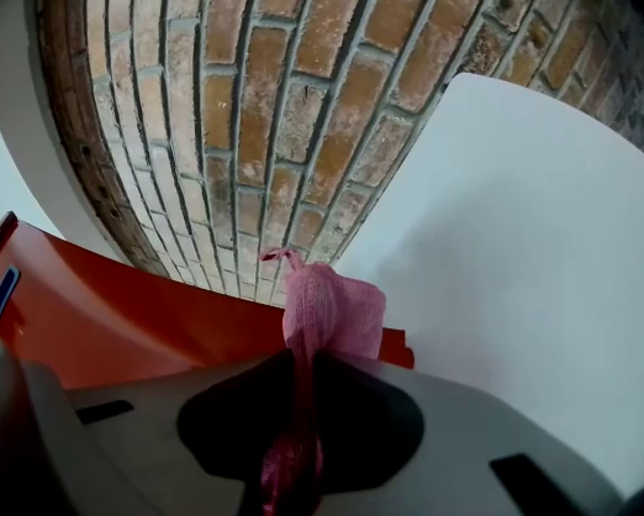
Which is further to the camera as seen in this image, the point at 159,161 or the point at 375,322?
the point at 159,161

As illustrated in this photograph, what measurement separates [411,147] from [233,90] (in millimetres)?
253

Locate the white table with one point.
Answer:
(555, 253)

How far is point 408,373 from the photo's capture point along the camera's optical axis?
0.068 m

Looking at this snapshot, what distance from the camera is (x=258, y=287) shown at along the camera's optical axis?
23.51 inches

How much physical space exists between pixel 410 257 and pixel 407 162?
5.53 inches

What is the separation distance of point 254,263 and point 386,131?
42.3 cm

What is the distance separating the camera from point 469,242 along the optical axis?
0.450 ft

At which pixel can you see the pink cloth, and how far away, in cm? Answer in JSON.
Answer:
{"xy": [331, 311], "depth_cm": 11.1}

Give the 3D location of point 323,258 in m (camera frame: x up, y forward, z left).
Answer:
(-0.002, 0.449, -0.005)

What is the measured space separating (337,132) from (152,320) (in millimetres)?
288

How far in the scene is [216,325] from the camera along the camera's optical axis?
11.0cm

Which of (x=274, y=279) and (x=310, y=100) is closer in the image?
(x=310, y=100)

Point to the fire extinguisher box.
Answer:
(126, 319)

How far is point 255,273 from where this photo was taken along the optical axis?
0.528 m

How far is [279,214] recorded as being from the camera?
348 mm

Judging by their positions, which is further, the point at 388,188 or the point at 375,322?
the point at 388,188

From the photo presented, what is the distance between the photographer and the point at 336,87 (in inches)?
7.12

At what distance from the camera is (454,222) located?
6.13 inches

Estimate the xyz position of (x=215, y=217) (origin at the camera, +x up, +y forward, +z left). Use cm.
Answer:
(8.7, 35.9, 22.8)
